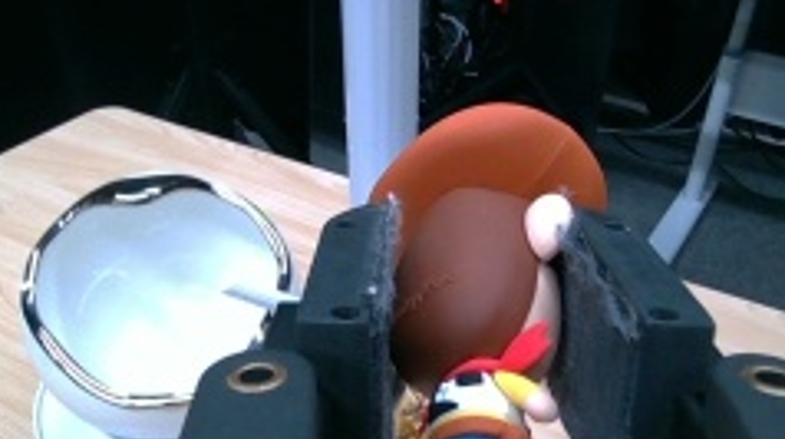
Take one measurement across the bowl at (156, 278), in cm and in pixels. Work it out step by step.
Actual size ≈ 12.4 cm
Edge pixels: (58, 397), (230, 192)
Size in the image = sqrt((230 - 58)^2 + (397 - 192)^2) = 268 px
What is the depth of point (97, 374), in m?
0.366
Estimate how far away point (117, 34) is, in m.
1.429
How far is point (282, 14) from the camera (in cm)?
161.2
